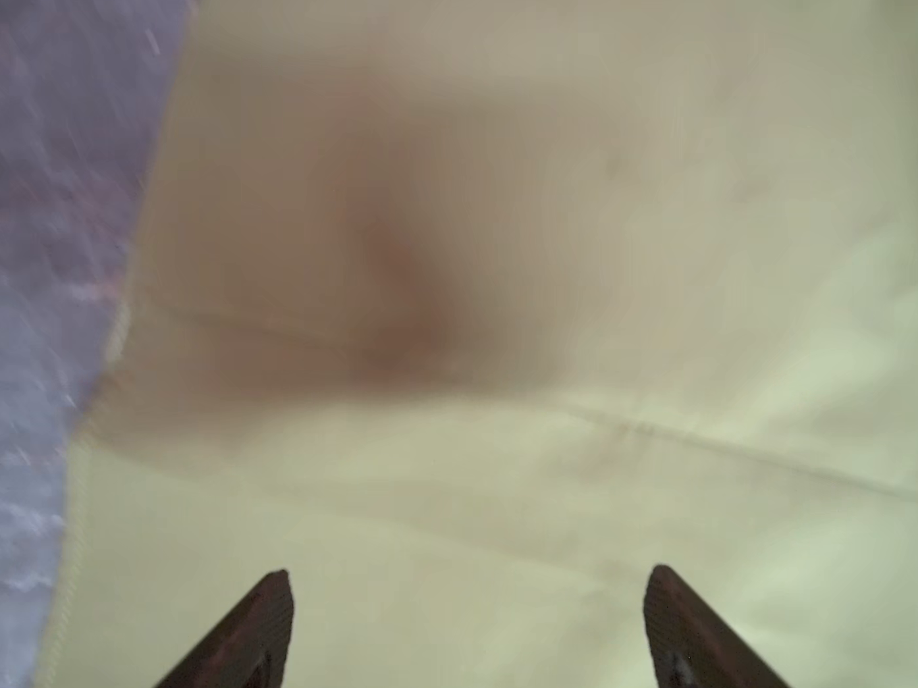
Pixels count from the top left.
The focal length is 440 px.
Question: What would it take, sideways and vertically, for the arm to point at the cloth at (620,265)?
A) 0.060 m left / 0.033 m down B) 0.060 m right / 0.033 m up C) 0.060 m right / 0.033 m down D) 0.060 m left / 0.033 m up
Answer: B)

Question: Along the approach direction, how far is the cloth at (620,265) past the fingertips?
A) 0.033 m B) 0.108 m C) 0.060 m D) 0.195 m
Answer: B)

